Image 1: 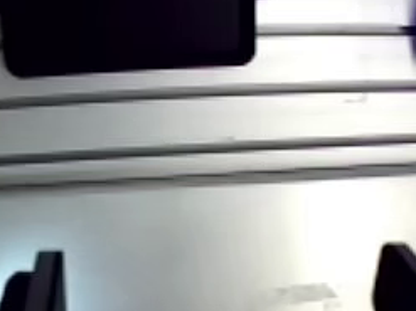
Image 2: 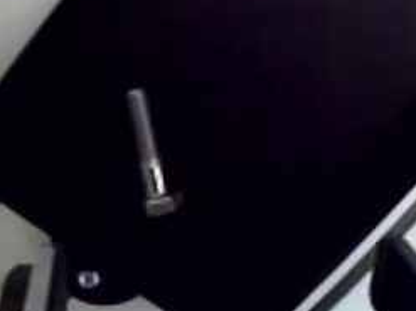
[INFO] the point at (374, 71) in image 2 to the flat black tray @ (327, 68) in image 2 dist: 2 centimeters
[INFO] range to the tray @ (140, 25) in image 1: 51 centimeters
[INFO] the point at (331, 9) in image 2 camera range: 24 centimeters
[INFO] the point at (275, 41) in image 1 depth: 53 centimeters
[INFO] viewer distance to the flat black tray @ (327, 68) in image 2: 24 centimeters
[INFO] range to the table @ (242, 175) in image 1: 57 centimeters
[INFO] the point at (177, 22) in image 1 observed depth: 51 centimeters
